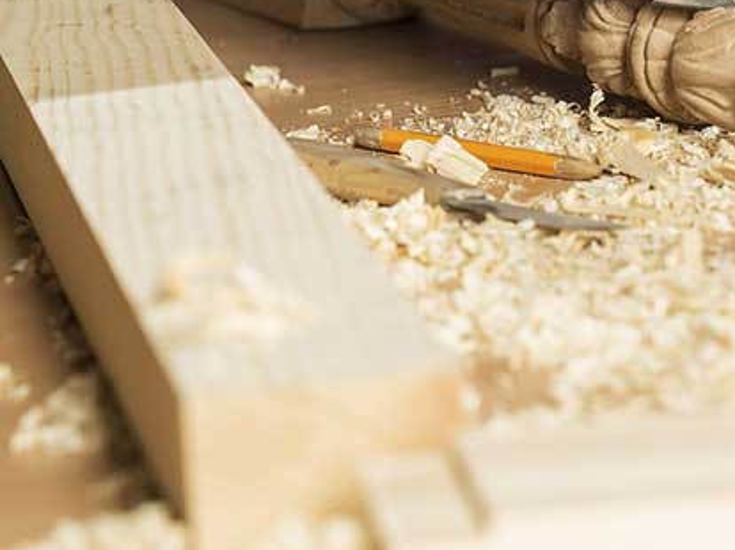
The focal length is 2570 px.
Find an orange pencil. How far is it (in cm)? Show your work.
Position in the image: (487, 153)
Endpoints: (354, 133), (600, 171)
Size in pixels = √((600 − 354)² + (171 − 133)²) = 249 px
Actual size ≈ 8.6 cm
Distance from the camera = focal length × actual size / size in pixels = 2570 × 8.6 / 249 = 88.8 cm
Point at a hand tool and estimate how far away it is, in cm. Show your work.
Position in the image: (434, 187)
Endpoints: (299, 155), (615, 229)
Size in pixels = √((615 − 299)² + (229 − 155)²) = 325 px
Actual size ≈ 10.7 cm
Distance from the camera = focal length × actual size / size in pixels = 2570 × 10.7 / 325 = 84.6 cm
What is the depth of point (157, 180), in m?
0.764
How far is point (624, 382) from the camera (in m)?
0.721
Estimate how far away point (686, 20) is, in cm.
91.4
